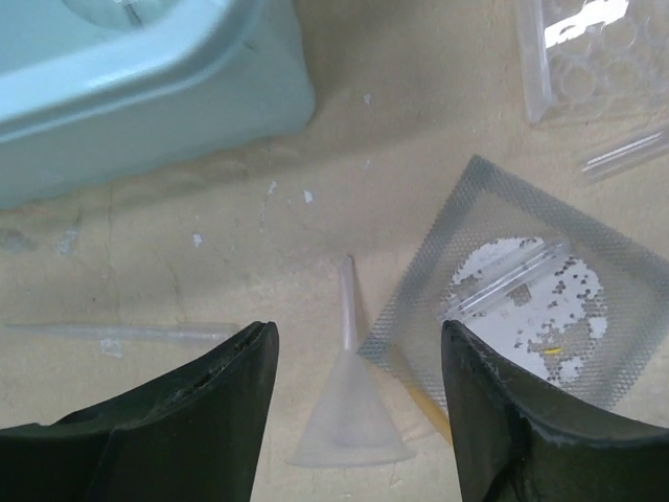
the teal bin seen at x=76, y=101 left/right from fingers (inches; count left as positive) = 2.8
